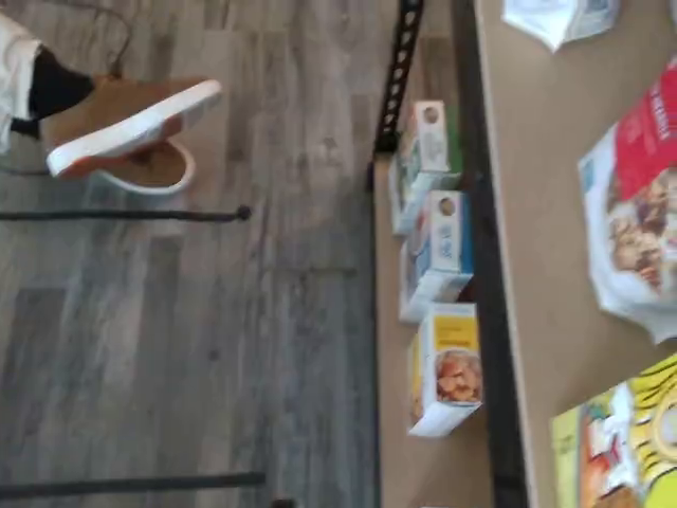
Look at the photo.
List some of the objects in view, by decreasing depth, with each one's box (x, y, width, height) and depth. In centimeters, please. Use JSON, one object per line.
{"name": "brown shoe", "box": [98, 140, 98, 56], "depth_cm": 116.9}
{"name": "brown shoe", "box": [40, 77, 182, 100], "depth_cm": 106.6}
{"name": "yellow and white box", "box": [389, 101, 64, 134], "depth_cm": 92.3}
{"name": "yellow and white box", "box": [408, 304, 75, 133], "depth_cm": 79.0}
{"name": "red and white bag", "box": [579, 58, 98, 285], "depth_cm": 32.3}

